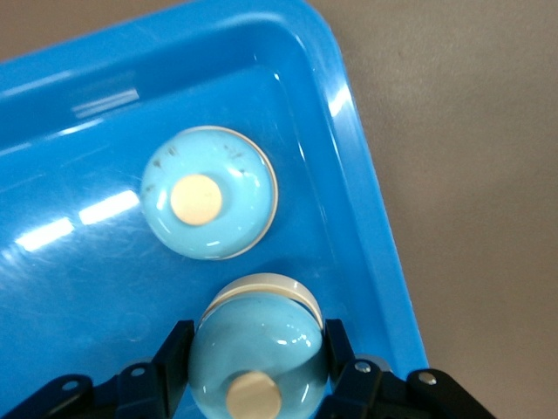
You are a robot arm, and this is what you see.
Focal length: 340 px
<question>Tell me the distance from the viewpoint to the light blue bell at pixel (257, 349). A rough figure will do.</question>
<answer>12 cm</answer>
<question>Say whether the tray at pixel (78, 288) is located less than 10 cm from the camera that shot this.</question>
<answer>No</answer>
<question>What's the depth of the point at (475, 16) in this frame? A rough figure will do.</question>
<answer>17 cm</answer>
